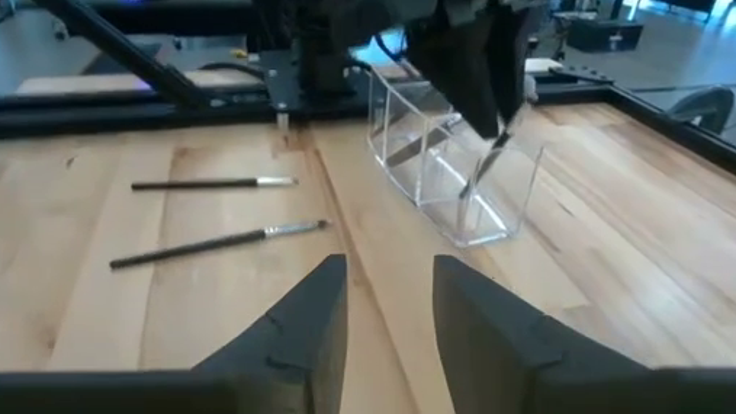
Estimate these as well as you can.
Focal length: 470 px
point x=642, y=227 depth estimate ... 38.0 cm
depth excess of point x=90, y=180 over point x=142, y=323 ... 12.0 cm
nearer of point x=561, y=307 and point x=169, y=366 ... Point x=169, y=366
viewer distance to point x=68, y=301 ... 27.7 cm
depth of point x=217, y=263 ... 31.3 cm
